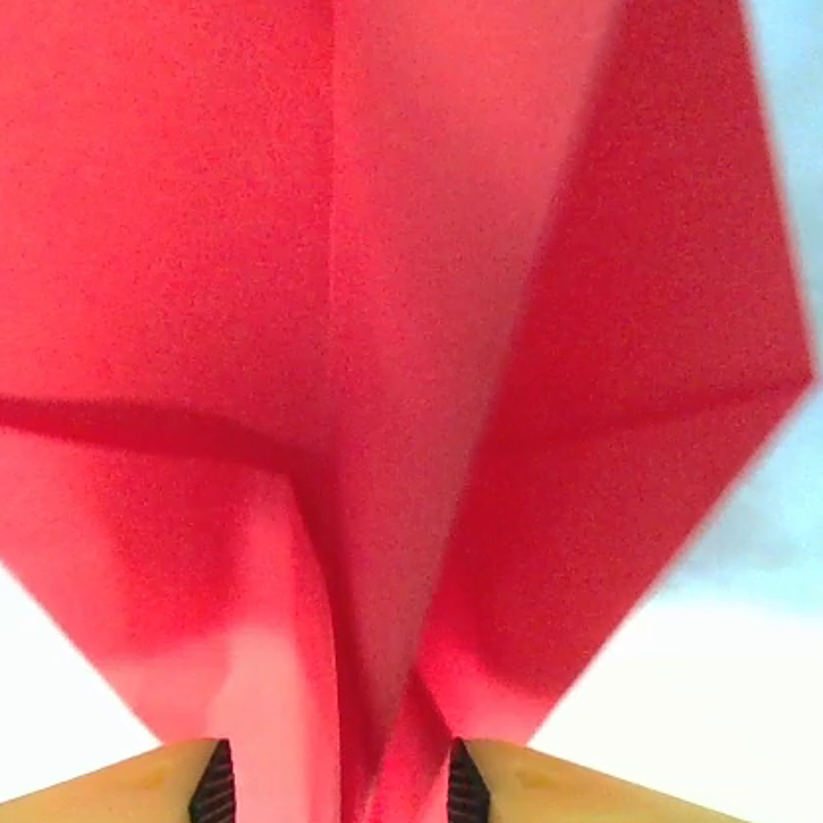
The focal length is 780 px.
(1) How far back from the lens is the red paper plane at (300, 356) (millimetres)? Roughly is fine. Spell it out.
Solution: One hundred three millimetres
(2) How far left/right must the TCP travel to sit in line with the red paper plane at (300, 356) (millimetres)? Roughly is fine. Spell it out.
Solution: Five millimetres left
